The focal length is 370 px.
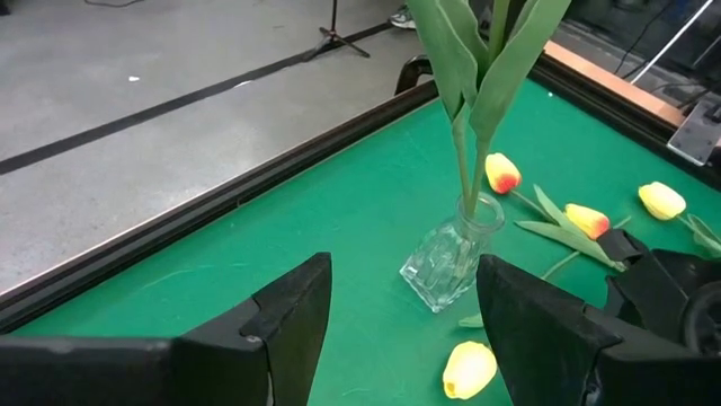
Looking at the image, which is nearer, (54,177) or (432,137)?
(432,137)

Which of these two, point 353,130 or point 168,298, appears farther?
point 353,130

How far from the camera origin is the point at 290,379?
70mm

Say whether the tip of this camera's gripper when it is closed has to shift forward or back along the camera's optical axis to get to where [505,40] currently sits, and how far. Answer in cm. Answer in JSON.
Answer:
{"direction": "forward", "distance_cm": 2.5}

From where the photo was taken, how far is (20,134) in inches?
57.90

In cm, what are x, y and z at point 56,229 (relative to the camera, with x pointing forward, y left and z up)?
(124.3, 105.8, -7.9)

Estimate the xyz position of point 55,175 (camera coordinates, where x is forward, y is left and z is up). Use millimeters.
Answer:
(1377, 1177, 119)

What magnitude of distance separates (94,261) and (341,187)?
241 mm

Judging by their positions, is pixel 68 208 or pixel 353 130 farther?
pixel 68 208

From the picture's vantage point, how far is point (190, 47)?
79.83 inches

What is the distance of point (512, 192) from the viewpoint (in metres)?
0.436

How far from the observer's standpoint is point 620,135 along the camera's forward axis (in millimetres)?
547

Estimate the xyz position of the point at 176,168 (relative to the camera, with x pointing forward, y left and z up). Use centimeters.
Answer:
(148.6, 76.9, 15.6)

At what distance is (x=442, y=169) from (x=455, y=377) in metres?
0.245

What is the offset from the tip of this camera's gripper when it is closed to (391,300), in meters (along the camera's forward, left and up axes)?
(0.228, -0.015, -0.068)

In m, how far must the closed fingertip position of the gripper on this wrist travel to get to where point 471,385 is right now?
0.220

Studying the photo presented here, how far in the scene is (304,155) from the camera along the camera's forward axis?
41.7cm

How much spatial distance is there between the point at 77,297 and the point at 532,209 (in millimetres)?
461

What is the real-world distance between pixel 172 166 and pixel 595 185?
1.494m

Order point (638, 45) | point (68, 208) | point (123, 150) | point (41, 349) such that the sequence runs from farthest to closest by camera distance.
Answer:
point (638, 45) > point (123, 150) > point (68, 208) > point (41, 349)

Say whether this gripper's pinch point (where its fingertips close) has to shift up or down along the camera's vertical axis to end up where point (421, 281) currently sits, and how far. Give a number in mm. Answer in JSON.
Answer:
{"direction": "down", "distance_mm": 48}

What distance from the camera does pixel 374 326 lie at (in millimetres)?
321

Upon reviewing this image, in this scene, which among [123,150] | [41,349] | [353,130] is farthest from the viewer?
[123,150]

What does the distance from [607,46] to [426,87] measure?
3.034 metres

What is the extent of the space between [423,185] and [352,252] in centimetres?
12.6

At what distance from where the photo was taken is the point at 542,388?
0.069 meters

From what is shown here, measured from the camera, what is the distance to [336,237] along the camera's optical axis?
37.1 centimetres
